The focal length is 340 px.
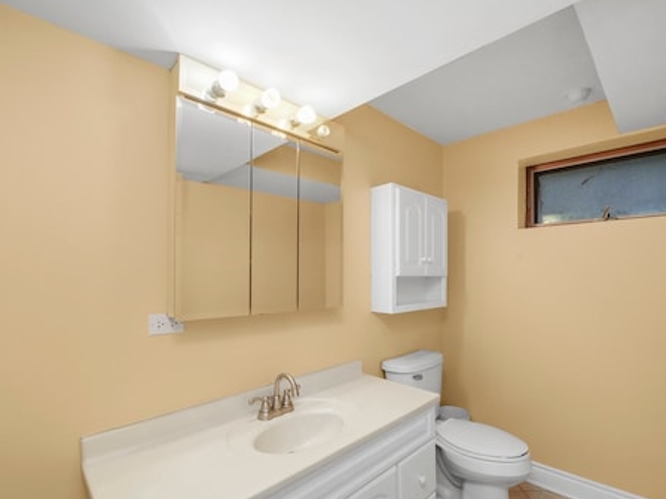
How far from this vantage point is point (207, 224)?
4.33ft

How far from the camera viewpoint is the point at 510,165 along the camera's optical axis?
2257mm

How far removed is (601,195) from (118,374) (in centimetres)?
266

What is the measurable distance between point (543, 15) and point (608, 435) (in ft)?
7.05

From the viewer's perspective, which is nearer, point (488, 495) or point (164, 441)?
point (164, 441)

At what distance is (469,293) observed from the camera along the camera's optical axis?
7.90 feet

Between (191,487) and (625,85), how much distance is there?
2251mm

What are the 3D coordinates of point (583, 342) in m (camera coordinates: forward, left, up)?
(1.91, -1.49, -0.56)

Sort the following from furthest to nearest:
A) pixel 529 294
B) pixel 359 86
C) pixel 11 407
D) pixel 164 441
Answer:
pixel 529 294
pixel 359 86
pixel 164 441
pixel 11 407

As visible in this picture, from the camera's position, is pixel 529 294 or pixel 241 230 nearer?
pixel 241 230

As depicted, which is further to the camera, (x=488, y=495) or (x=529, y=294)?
(x=529, y=294)

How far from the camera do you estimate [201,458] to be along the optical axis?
3.47 feet

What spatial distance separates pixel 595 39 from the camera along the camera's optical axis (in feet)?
4.19

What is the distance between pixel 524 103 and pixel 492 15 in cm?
108

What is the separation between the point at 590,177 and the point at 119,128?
2.52 metres

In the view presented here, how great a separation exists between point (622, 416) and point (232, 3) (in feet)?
8.65

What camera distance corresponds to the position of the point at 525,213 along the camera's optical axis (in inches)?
88.5

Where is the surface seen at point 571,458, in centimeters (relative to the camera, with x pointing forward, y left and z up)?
(191, -146, -128)

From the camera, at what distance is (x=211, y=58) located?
131cm

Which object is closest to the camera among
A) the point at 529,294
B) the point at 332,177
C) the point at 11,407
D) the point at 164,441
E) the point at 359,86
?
the point at 11,407

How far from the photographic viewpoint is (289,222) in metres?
1.59

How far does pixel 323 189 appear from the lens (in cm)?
173

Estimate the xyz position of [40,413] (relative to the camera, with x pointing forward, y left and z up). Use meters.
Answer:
(1.00, 0.87, -0.50)
